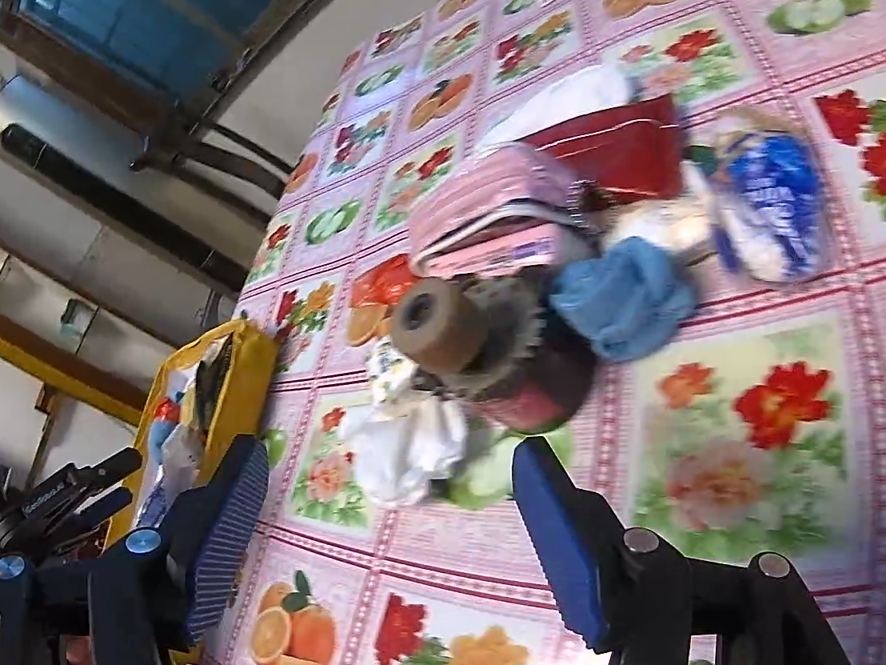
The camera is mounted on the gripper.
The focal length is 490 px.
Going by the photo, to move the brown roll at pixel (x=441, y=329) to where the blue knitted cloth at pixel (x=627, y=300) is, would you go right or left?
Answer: Right.
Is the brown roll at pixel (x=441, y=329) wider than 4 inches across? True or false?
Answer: False.
